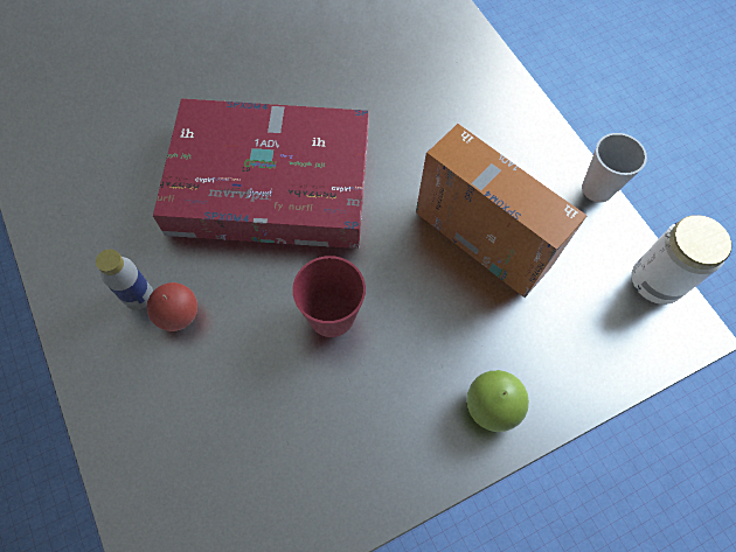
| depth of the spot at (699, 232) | 76.7 cm |
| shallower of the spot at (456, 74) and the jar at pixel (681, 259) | the jar at pixel (681, 259) |
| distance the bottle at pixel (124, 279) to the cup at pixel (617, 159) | 71.0 cm |
